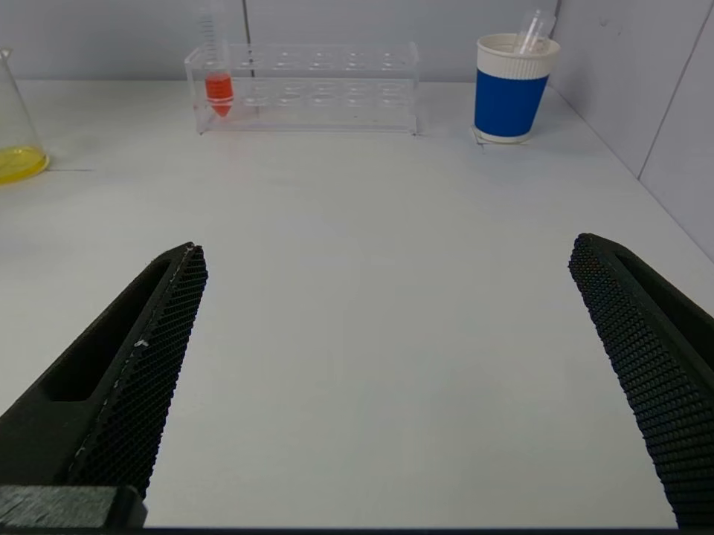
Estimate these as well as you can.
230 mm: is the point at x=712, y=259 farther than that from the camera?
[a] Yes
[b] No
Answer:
a
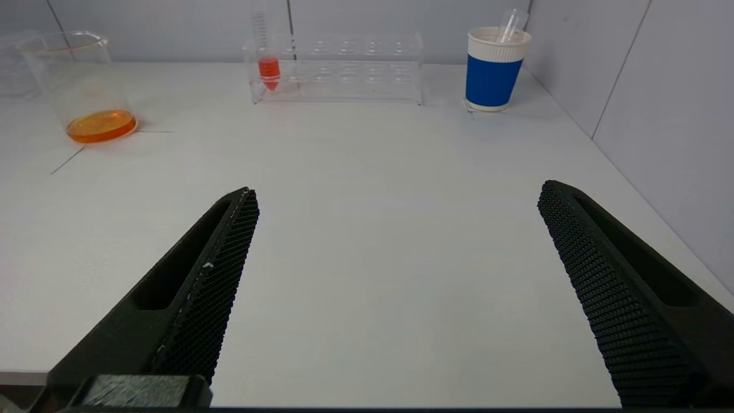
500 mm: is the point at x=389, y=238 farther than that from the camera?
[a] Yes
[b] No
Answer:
b
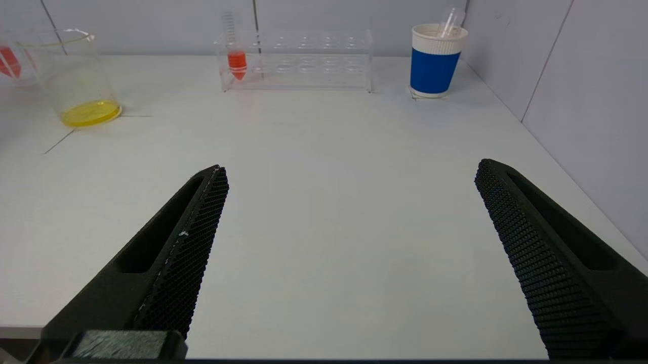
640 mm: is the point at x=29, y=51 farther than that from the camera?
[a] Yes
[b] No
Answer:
b
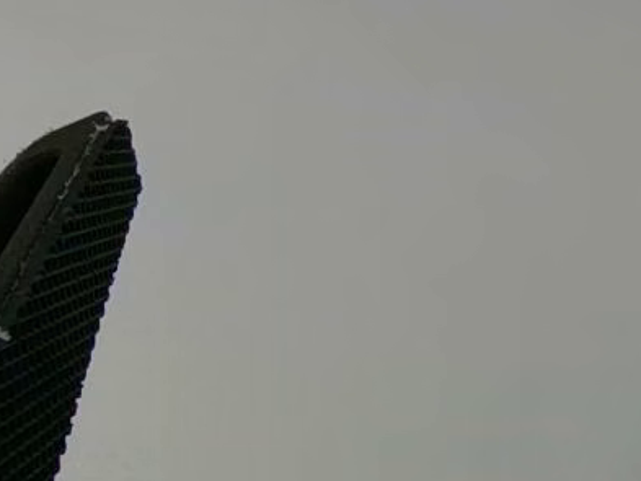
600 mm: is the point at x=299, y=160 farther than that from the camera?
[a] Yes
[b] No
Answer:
b
